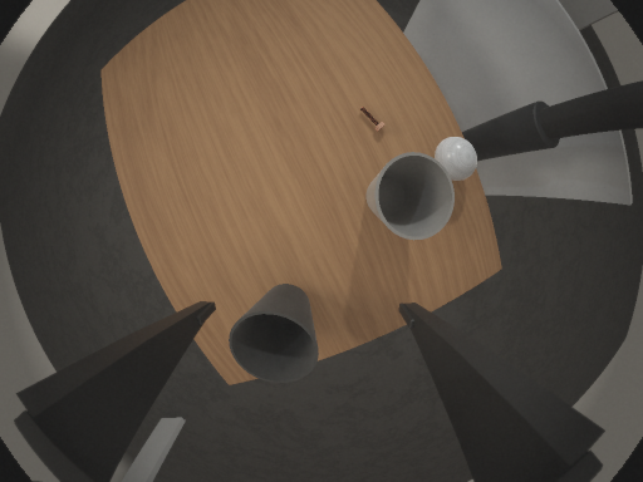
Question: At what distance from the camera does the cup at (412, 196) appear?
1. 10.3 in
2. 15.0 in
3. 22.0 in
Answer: 1

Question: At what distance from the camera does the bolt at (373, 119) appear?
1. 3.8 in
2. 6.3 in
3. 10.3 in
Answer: 3

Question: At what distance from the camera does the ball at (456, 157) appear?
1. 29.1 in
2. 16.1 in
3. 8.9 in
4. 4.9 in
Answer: 3

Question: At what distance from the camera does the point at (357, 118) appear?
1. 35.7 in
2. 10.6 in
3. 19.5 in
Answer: 2

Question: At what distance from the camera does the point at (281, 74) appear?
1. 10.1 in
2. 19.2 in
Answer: 1

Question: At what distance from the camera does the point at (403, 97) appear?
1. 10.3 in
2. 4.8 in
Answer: 1

